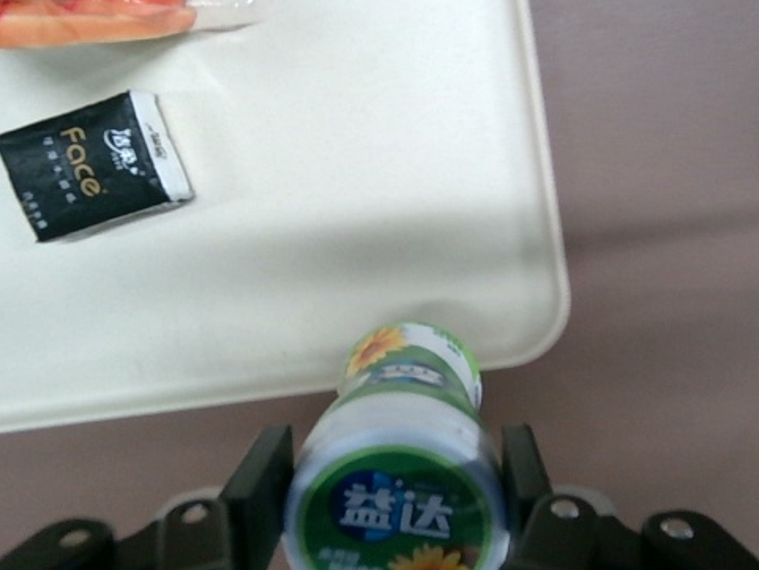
Operator: Length of the black packet at pixel <90, 163>?
1: 25 in 2: 12 in 3: 6 in 4: 3 in
Robot: 4
Operator: Width of the black packet at pixel <90, 163> please.
1: 10 in 2: 4 in 3: 21 in 4: 2 in
Robot: 4
Operator: Estimate how far from the lens the small round green-lidded gum canister at pixel <396, 498> is.
1: 2 in 2: 12 in 3: 5 in
Robot: 3
Operator: Checking: how far is the flat cream-white plastic tray at pixel <338, 176> from my camera right now?
1: 3 in 2: 12 in 3: 6 in
Robot: 2
